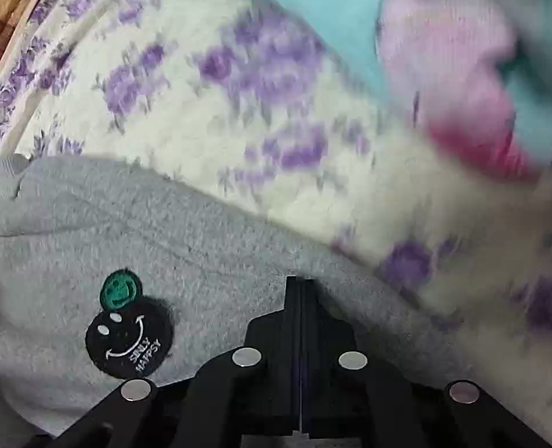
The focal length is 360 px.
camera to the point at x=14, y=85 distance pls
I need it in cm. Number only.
19.3

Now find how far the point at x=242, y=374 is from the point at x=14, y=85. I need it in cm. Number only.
25.8

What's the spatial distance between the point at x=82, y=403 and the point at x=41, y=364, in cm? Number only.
2.6

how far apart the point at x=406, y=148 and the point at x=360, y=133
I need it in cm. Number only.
1.5

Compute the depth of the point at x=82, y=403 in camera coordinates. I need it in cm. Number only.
11.0

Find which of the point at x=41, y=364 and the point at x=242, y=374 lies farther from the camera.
point at x=41, y=364

